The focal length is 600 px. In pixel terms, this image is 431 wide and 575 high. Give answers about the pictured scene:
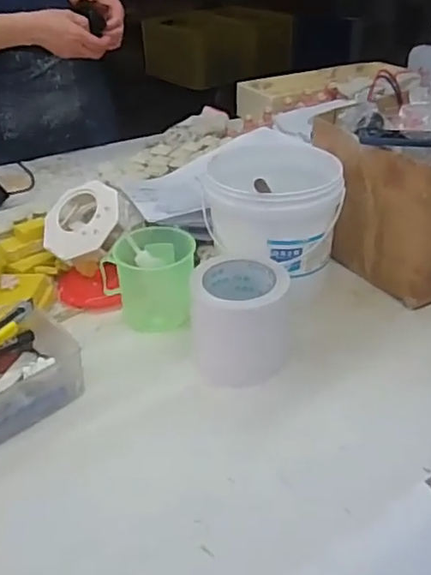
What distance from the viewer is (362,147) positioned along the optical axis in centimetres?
73.4

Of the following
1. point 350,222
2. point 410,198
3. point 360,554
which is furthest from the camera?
point 350,222

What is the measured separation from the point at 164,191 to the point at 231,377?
0.36 metres

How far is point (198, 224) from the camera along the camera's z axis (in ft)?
2.69

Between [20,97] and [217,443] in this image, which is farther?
[20,97]

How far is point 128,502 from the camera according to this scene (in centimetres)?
56.7

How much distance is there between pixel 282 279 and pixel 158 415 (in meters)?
0.19

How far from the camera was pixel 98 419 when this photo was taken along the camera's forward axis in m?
0.65

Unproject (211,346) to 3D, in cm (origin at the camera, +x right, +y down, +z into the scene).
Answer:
(-0.4, 5.9, 66.5)

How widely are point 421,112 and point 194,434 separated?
1.755ft

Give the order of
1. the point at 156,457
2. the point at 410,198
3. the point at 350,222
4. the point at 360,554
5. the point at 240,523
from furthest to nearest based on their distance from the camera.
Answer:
the point at 350,222 > the point at 410,198 > the point at 156,457 > the point at 240,523 > the point at 360,554

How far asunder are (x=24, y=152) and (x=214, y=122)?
402mm

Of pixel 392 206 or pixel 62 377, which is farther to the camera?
pixel 392 206

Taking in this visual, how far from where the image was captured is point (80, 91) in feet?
4.03

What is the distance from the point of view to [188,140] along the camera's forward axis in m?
1.25

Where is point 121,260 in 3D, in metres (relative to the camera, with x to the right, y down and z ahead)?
(-0.113, -0.035, 0.740)

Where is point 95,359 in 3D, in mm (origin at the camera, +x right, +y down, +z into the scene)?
(-134, 76, 713)

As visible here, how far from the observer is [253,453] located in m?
0.61

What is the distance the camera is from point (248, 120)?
4.133ft

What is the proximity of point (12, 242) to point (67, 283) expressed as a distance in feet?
0.42

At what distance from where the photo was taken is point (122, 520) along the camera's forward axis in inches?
21.77

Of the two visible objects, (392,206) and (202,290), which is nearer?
(202,290)

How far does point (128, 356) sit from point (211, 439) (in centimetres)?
14.6
